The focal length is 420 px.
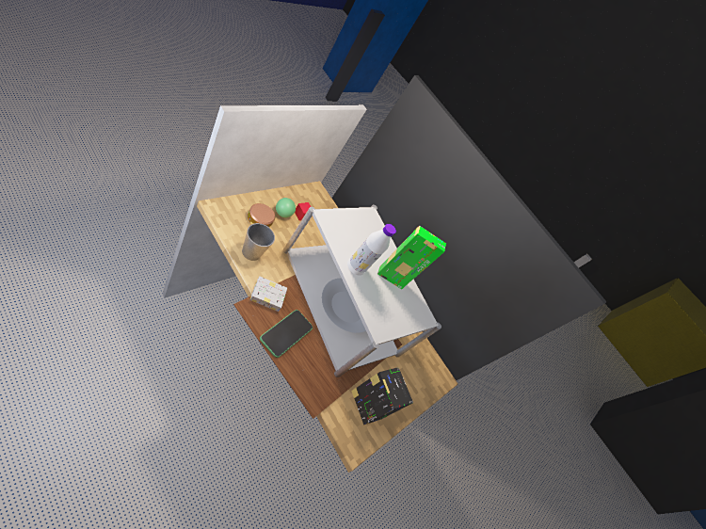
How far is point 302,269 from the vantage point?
1316 mm

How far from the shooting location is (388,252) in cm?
124.8

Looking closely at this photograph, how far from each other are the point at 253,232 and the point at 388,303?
0.455 m

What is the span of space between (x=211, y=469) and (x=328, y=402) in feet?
2.128

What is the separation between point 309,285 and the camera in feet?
4.245

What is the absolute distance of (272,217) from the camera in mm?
1346

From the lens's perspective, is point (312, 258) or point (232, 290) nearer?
point (312, 258)

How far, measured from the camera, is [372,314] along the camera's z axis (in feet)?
3.554

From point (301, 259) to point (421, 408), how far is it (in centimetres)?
59.0

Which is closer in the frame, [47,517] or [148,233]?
[47,517]

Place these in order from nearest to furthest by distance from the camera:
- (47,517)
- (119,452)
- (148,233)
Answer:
(47,517)
(119,452)
(148,233)

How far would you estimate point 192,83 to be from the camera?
252.8cm

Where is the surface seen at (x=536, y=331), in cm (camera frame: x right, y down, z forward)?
(58.1, 21.4, 133.8)

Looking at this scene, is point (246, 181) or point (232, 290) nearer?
point (246, 181)

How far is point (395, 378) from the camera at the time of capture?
42.70 inches

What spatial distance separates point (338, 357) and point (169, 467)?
29.20 inches

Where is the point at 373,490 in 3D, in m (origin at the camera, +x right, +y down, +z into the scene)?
(0.081, 0.923, 1.698)

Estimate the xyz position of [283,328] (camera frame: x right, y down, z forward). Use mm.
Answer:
(-196, 179, 1172)

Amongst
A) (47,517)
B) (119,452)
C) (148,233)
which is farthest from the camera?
(148,233)

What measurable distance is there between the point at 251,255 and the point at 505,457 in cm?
171.6

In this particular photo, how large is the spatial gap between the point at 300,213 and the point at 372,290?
45.1 cm

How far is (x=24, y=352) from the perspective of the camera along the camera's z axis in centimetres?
137.5

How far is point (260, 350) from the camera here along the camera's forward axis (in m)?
1.792
